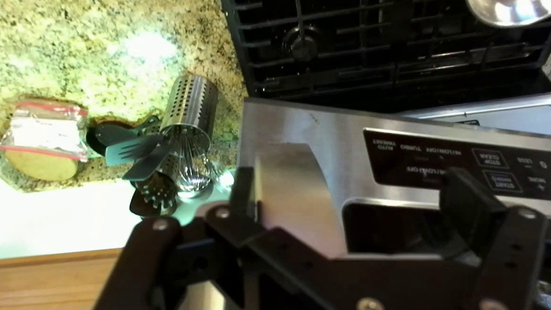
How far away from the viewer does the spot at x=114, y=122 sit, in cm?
Around 103.1cm.

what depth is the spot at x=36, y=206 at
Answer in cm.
Around 110.5cm.

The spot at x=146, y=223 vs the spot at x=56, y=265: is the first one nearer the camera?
Yes.

